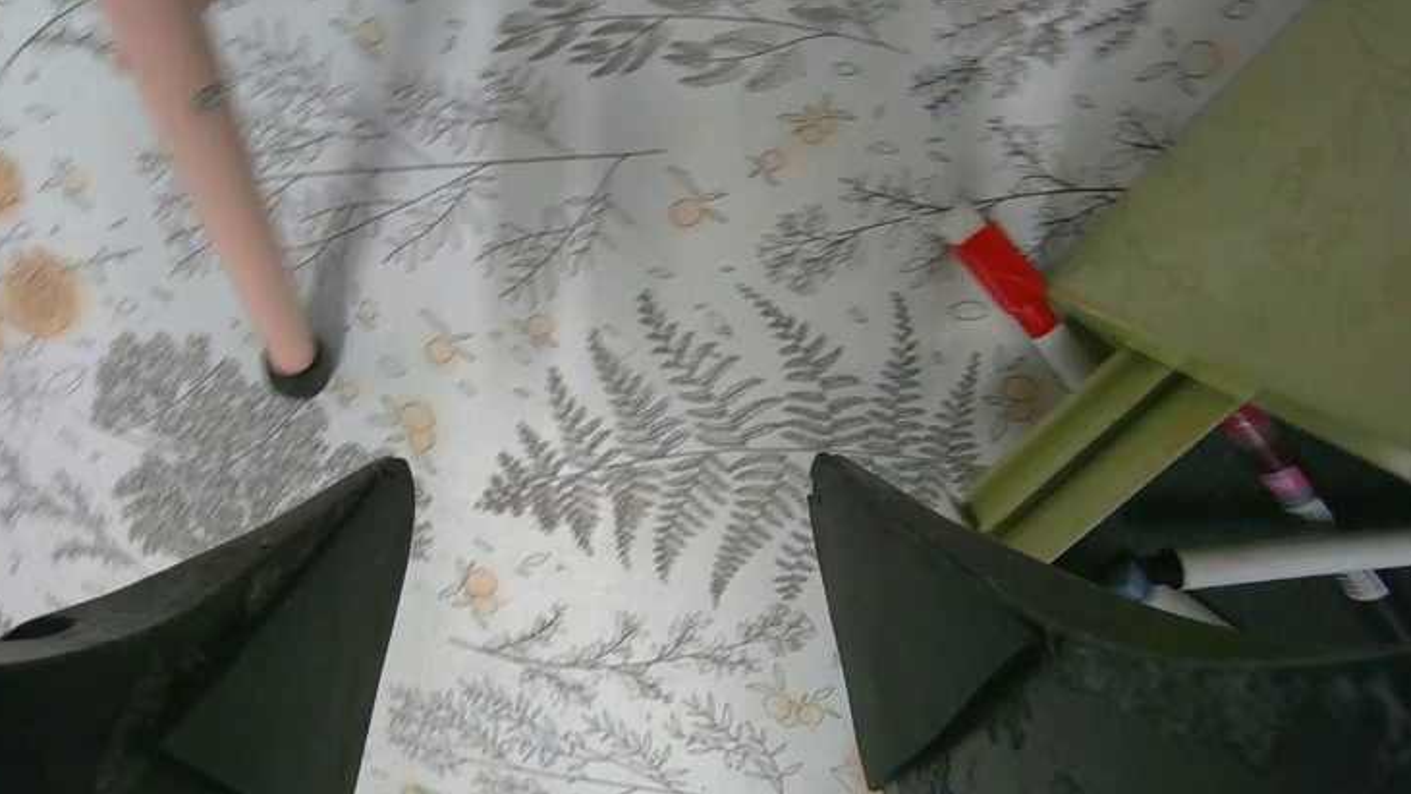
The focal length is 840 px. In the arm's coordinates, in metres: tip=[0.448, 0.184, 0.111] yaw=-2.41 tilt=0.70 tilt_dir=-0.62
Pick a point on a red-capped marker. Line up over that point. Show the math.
Red-capped marker: at (1006, 275)
Where the gripper would land: (679, 364)
Gap right in the image ≈ 0.088 m
Gap up in the image ≈ 0.029 m
Image right, in the arm's axes = (cos(yaw), sin(yaw)) = (cos(-2.41), sin(-2.41)) = (-0.744, -0.668)
Image up, in the arm's axes = (-sin(yaw), cos(yaw)) = (0.668, -0.744)
Move = gap right × image right + gap up × image up = 0.088 × (-0.744, -0.668) + 0.029 × (0.668, -0.744) = (-0.046, -0.080) m
Goal = tip + move = (0.448, 0.184) + (-0.046, -0.080) = (0.402, 0.104) m
Distance to move = √((-0.046)² + (-0.080)²) = 0.092 m
Already lined up (within 0.02 m)? 0.092 ≥ 0.02, so no
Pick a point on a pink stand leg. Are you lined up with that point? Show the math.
Pink stand leg: at (165, 14)
Where the gripper would land: (679, 364)
Gap right in the image ≈ -0.051 m
Gap up in the image ≈ 0.073 m
Image right, in the arm's axes = (cos(yaw), sin(yaw)) = (cos(-2.41), sin(-2.41)) = (-0.744, -0.668)
Image up, in the arm's axes = (-sin(yaw), cos(yaw)) = (0.668, -0.744)
Move = gap right × image right + gap up × image up = -0.051 × (-0.744, -0.668) + 0.073 × (0.668, -0.744) = (0.087, -0.020) m
Goal = tip + move = (0.448, 0.184) + (0.087, -0.020) = (0.535, 0.164) m
Distance to move = √(0.087² + (-0.020)²) = 0.089 m
Lined up (within 0.02 m)? 0.089 ≥ 0.02, so no
